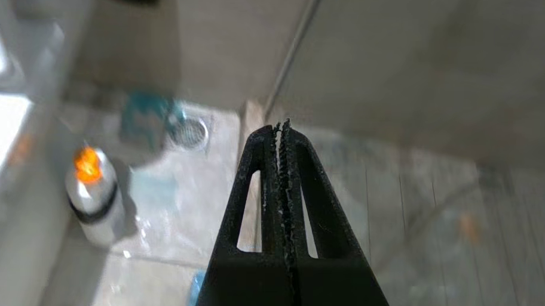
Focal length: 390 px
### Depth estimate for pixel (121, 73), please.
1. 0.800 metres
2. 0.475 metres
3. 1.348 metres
1. 0.800 metres

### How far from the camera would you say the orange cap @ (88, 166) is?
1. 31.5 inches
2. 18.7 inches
2. 18.7 inches

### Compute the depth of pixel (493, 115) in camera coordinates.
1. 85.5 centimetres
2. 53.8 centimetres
1. 85.5 centimetres

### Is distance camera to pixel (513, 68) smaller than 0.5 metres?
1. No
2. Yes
1. No

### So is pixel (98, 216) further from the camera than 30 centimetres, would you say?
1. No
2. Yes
2. Yes

